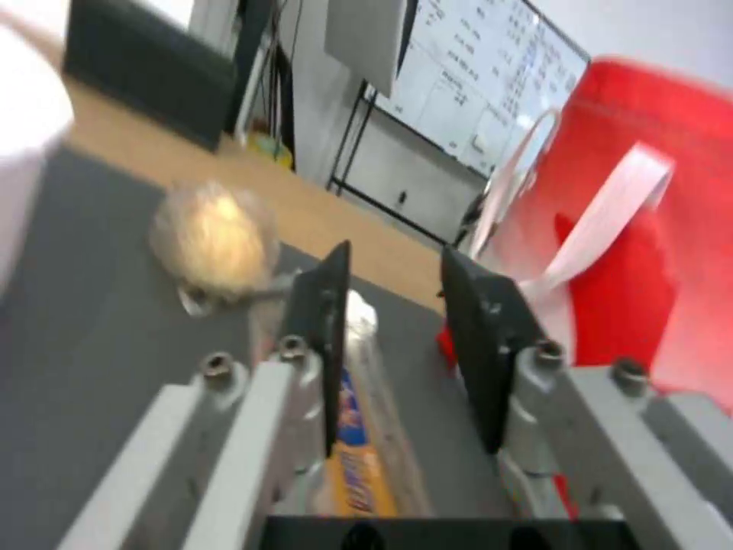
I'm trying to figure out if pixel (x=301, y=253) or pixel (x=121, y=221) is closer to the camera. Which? pixel (x=121, y=221)
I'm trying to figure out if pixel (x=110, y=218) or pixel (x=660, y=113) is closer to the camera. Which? pixel (x=660, y=113)
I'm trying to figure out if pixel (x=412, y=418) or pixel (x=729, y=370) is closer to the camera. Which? pixel (x=729, y=370)
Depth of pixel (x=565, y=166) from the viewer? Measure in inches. 11.4 inches
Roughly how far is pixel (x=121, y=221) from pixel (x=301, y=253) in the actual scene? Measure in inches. 7.7 inches
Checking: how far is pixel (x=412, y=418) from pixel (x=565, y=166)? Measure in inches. 8.0 inches
